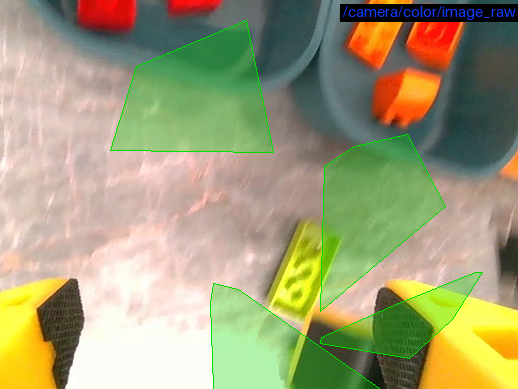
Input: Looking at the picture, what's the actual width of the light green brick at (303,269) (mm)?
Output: 36 millimeters
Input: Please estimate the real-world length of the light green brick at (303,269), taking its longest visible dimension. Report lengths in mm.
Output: 68 millimeters
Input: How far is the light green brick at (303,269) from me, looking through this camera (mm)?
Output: 292 millimeters
